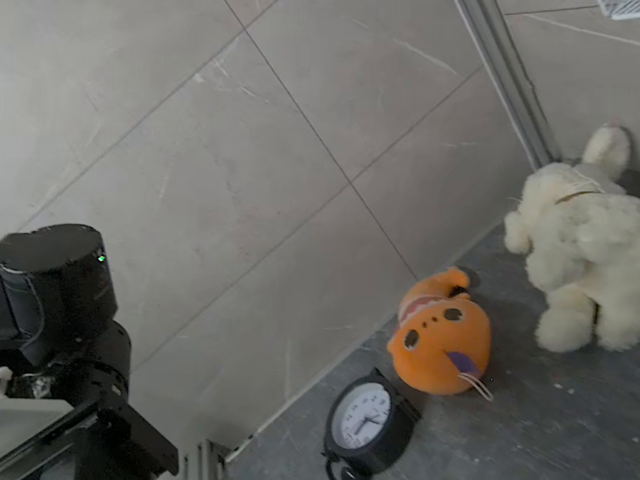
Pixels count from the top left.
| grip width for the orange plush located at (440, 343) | 10.4 cm. |
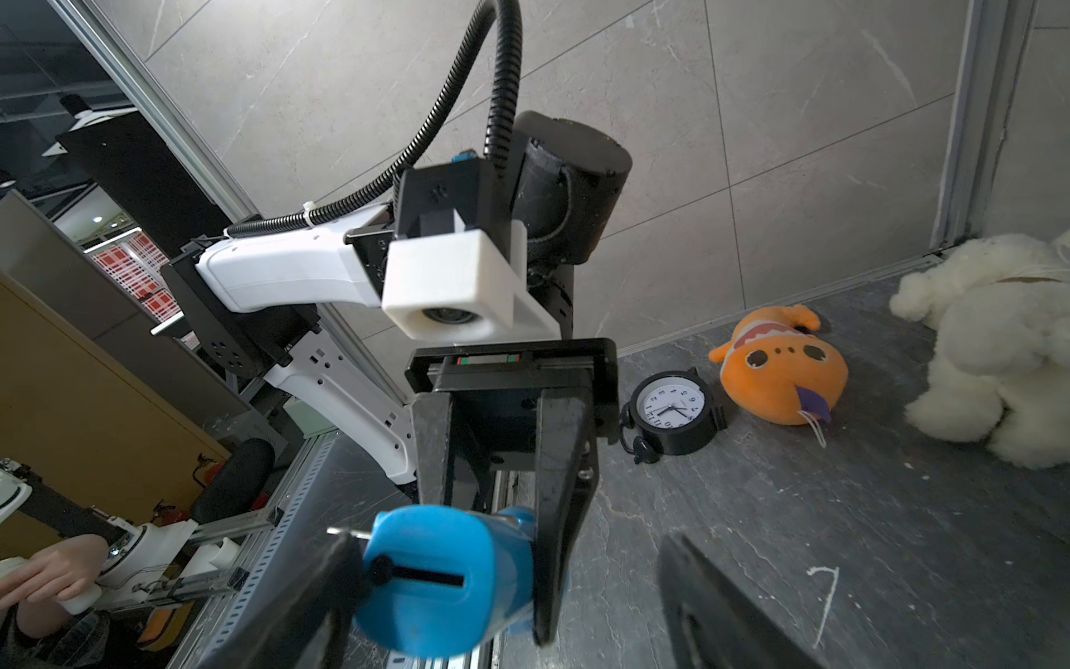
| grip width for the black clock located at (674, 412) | 10.0 cm. |
